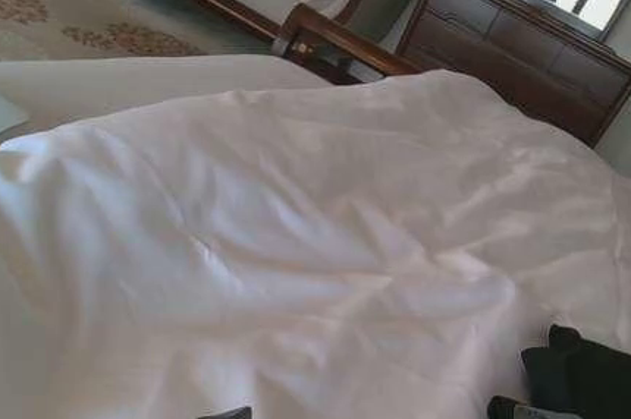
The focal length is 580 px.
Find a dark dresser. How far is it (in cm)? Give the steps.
Location: (465, 28)
Endpoints: (416, 9), (623, 103)
Size in pixels = sqrt((623 - 416)^2 + (103 - 9)^2) = 227 px
Actual size: about 111.6 cm
Distance from the camera = focal length * actual size / size in pixels = 580 * 111.6 / 227 = 285.1 cm
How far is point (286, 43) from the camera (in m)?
1.663
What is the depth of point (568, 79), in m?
2.786
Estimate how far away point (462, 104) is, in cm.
125.1
